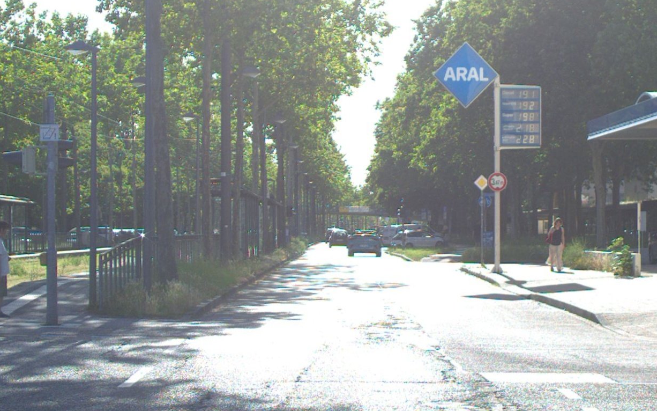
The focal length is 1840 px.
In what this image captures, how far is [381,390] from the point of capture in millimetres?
16324

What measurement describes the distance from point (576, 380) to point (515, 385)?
103 centimetres

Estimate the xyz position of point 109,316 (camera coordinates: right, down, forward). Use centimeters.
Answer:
(-339, 171, 2842)

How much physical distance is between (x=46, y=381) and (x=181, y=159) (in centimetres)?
1925

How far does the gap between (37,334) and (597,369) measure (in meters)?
8.01

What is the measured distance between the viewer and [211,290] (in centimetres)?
3434

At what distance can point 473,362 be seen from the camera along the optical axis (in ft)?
66.5

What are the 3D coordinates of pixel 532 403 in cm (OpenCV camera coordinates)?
(169, 163, 1516)

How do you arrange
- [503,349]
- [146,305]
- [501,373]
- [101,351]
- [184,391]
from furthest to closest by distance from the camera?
[146,305]
[503,349]
[101,351]
[501,373]
[184,391]

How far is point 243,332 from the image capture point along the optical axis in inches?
985

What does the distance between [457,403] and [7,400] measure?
3719 millimetres

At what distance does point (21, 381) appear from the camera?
1684 centimetres

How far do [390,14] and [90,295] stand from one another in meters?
40.8

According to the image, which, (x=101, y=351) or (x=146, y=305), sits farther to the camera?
(x=146, y=305)

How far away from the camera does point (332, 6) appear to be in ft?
194

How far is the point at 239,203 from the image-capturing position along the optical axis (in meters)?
54.5

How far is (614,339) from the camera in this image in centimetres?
2505

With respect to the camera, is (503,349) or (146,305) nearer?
(503,349)

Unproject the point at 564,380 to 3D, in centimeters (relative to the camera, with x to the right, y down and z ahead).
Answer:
(229, 169, 1783)

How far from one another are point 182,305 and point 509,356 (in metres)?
10.7

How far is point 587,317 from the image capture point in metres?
30.5

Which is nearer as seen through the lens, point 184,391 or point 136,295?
point 184,391

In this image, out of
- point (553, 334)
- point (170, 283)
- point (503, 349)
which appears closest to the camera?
point (503, 349)
